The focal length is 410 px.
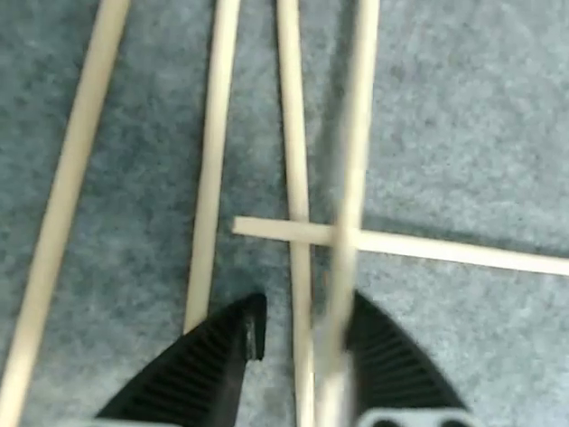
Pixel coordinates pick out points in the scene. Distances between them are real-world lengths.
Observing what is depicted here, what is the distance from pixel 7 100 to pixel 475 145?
0.419 feet

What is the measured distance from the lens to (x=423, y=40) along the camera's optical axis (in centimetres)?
11.7

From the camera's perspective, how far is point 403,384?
0.274 feet

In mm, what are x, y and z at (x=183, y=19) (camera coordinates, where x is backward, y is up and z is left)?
(-104, 49, 25)

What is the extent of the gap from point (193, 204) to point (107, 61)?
0.041 metres

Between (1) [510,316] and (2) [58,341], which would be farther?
(1) [510,316]

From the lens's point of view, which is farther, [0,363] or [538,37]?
[538,37]

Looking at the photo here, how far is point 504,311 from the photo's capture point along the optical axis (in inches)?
5.30

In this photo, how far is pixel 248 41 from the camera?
108mm

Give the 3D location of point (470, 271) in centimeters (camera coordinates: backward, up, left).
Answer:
(-13.0, -1.9, -6.0)

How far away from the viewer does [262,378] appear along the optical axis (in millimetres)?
119

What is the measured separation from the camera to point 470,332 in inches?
5.22

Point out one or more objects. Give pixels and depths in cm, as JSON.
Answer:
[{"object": "crosswise chopstick", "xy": [431, 251], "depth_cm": 12.4}]

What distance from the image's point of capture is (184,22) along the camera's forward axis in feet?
0.342

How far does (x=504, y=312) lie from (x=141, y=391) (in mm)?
115

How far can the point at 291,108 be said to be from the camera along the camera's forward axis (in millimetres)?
111

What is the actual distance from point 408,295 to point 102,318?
0.290ft

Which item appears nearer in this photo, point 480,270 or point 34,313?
point 34,313
